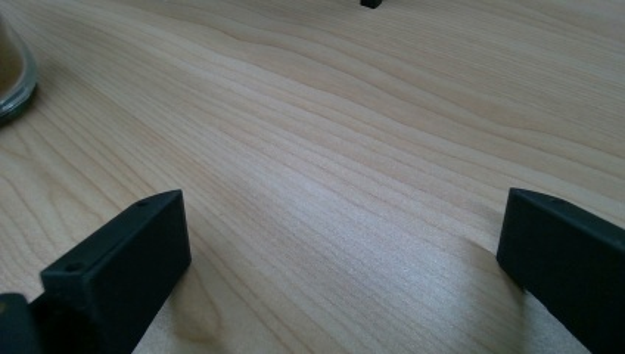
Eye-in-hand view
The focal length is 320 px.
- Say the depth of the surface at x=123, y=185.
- approximately 12.9 centimeters
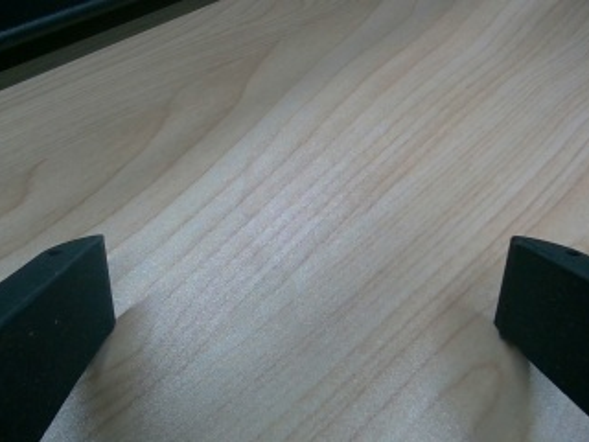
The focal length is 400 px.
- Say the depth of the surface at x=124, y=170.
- approximately 11.5 centimeters
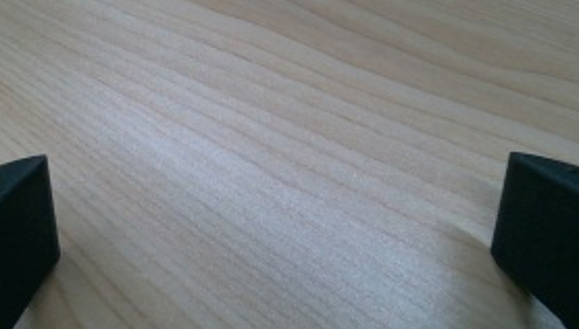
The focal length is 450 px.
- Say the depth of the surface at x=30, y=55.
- approximately 14.0 centimeters
